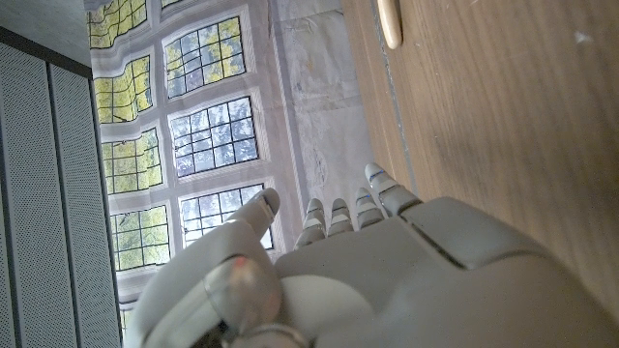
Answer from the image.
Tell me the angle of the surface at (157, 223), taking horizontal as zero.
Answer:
78°
